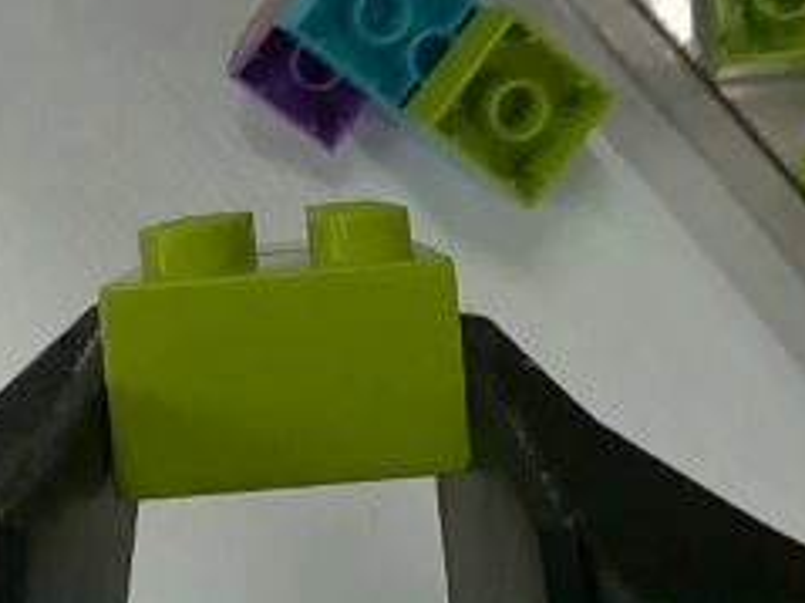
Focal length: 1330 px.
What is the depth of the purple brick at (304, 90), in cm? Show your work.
Actual size ≈ 2.9 cm
Edge pixels: (255, 52), (351, 126)
Size in the image = √((351 - 255)² + (126 - 52)²) = 121 px
Distance from the camera = focal length · actual size / size in the image = 1330 · 2.9 / 121 = 31.9 cm
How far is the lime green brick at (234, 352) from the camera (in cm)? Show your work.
Actual size ≈ 3.2 cm
Edge pixels: (104, 364), (460, 332)
Size in the image = √((460 - 104)² + (364 - 332)²) = 357 px
Distance from the camera = focal length · actual size / size in the image = 1330 · 3.2 / 357 = 11.9 cm
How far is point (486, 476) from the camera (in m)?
0.106
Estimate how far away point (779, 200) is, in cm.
27.3
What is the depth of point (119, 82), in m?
0.346
